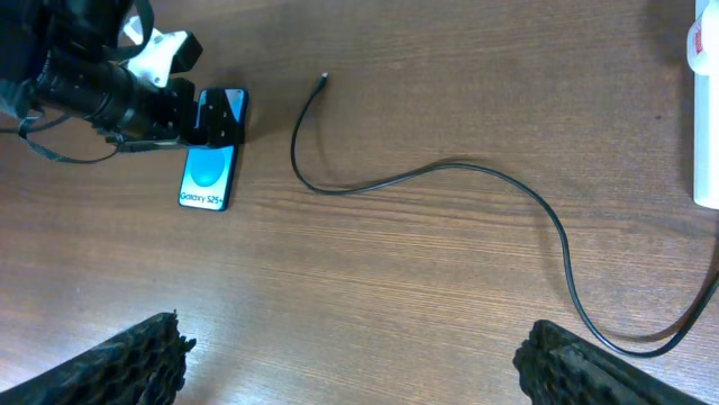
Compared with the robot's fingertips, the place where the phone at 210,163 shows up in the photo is higher.
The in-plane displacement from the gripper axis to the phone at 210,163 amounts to 7.4 inches to the left and 3.0 inches down.
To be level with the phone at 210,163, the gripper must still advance 14.4 inches.
